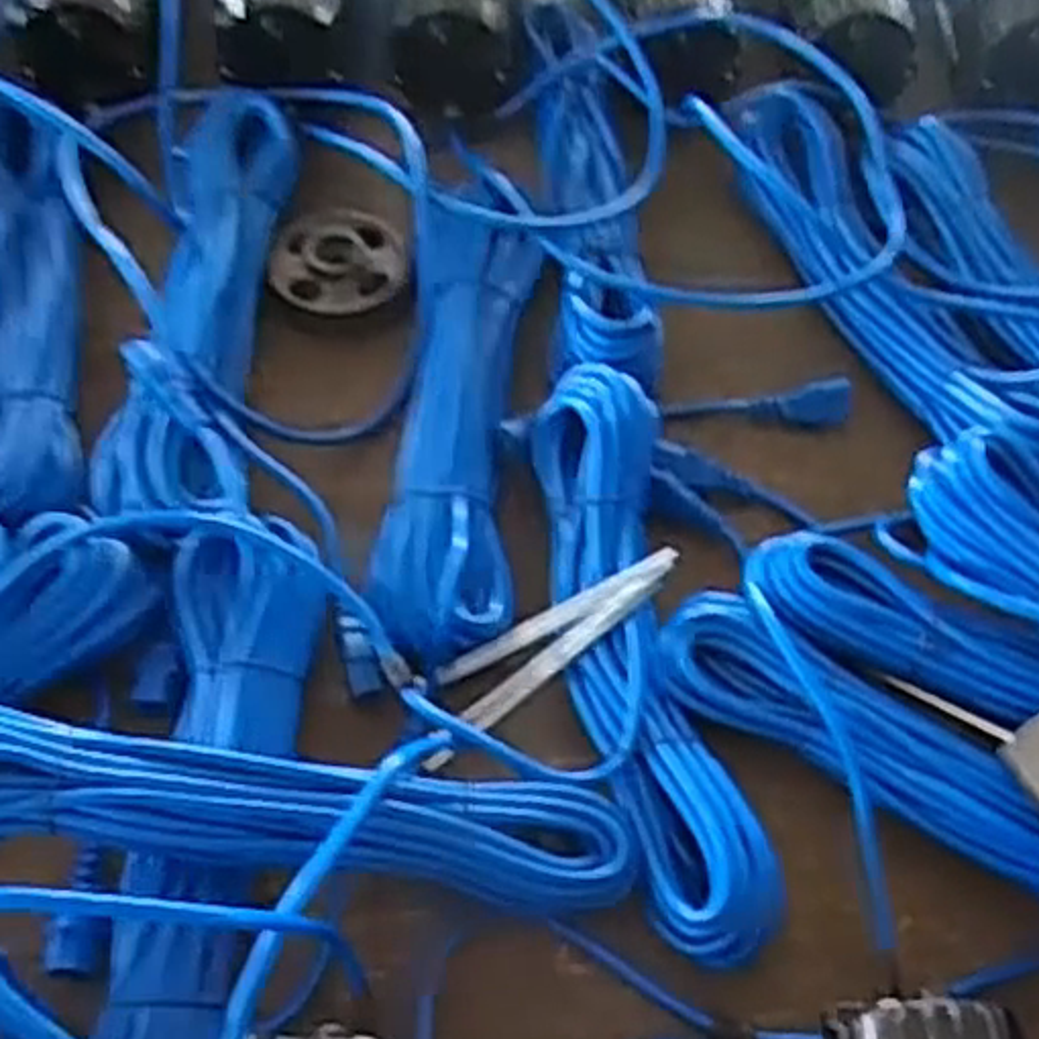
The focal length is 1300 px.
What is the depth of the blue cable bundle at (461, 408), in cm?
76.5
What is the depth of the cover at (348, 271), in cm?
83.5
